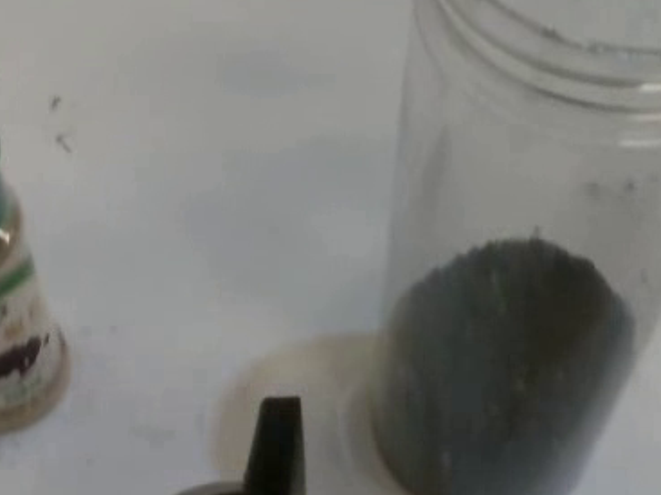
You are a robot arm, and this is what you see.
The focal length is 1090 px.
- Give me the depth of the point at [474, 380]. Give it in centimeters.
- Roughly 24.4cm from the viewpoint.
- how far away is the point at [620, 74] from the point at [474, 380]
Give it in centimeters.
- Looks like 9.7cm.
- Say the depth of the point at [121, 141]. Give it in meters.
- Around 0.382m.
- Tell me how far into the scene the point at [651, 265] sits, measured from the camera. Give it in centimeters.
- The point at [651, 265] sits about 20.8cm away.
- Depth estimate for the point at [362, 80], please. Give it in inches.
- Estimated at 15.7in.
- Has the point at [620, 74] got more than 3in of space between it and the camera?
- yes
